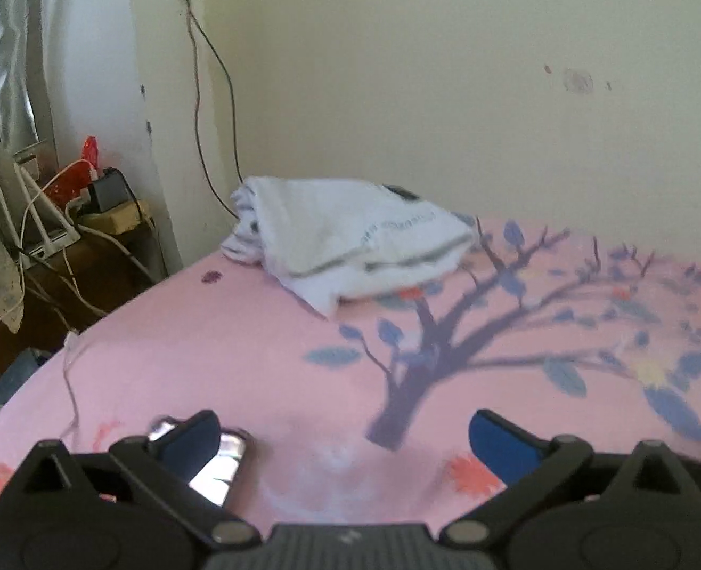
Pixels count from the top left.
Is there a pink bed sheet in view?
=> Yes
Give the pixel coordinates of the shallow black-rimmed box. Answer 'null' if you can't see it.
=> null
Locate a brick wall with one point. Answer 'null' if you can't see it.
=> null
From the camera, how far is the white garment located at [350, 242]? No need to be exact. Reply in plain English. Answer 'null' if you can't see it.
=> I'd estimate 426 millimetres.
